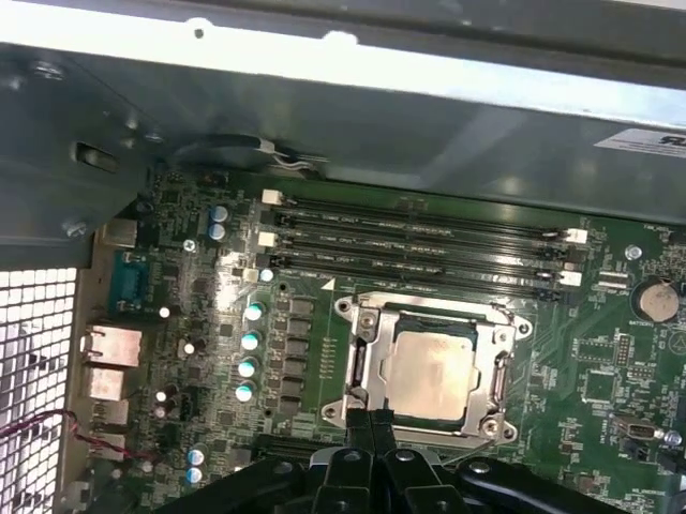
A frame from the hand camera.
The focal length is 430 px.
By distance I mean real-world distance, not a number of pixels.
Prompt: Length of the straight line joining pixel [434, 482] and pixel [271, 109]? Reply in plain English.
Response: It comes to 113 millimetres.

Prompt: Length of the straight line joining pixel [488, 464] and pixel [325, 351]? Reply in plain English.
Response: It comes to 122 millimetres.

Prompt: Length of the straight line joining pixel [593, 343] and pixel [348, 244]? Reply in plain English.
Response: It comes to 139 millimetres.

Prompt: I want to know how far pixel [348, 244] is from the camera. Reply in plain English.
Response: The depth is 217 millimetres.

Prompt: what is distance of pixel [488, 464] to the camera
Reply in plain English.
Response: Its depth is about 107 millimetres.

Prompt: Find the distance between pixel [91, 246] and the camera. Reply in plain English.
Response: Looks like 189 millimetres.

